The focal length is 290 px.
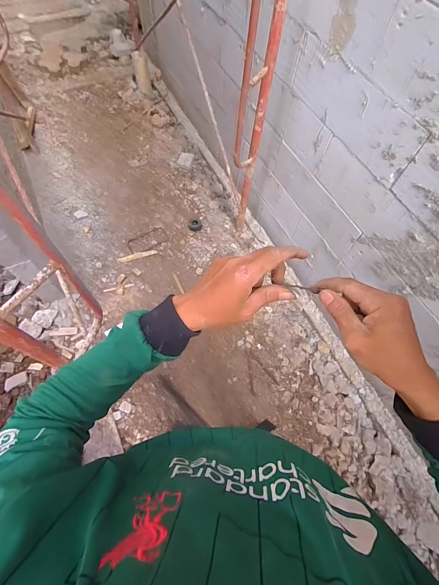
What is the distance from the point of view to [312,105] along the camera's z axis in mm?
1128

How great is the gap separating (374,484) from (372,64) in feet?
5.326

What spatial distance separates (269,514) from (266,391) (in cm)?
126.8

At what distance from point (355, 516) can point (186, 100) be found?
8.602ft

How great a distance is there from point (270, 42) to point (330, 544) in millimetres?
1330

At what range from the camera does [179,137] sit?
7.753 ft

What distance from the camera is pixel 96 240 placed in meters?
1.865

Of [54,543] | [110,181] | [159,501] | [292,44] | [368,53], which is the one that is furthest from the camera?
[110,181]

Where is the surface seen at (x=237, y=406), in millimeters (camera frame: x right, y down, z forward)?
(90, 566, 1459)

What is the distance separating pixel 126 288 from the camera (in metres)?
1.720

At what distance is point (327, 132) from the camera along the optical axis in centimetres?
111.2

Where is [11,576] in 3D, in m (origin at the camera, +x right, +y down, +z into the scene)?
(-0.135, 0.185, 0.191)

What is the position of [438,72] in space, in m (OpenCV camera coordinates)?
(0.534, -0.537, 0.717)

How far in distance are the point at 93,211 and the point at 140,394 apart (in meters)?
1.251

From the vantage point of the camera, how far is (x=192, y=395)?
4.819 ft

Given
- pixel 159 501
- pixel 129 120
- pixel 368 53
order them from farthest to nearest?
pixel 129 120, pixel 368 53, pixel 159 501

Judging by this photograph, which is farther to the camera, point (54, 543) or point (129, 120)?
point (129, 120)

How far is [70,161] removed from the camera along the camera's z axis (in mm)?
2173

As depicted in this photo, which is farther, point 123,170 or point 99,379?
point 123,170

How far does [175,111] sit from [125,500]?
275.7cm

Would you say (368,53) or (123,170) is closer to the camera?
(368,53)

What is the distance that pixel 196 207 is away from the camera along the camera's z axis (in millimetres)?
2026

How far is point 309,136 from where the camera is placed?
1.208m
